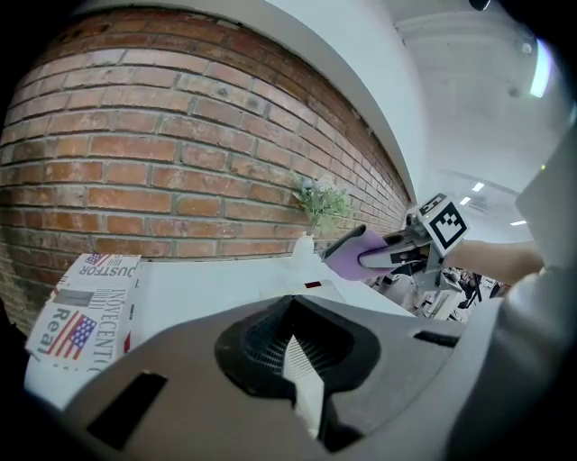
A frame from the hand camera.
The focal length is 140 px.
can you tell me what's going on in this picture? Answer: it's a fisheye view from a gripper over a white table by a brick wall, with a box printed with text and a flag on the left, a plant at the back and another gripper with a square marker on the right.
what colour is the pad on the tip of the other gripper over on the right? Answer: it's purple.
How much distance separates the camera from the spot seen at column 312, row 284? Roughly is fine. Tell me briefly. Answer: 10 inches or so.
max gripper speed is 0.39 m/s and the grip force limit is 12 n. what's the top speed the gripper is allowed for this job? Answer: the gripper can go up to 0.39 m/s.
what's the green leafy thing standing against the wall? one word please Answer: plant
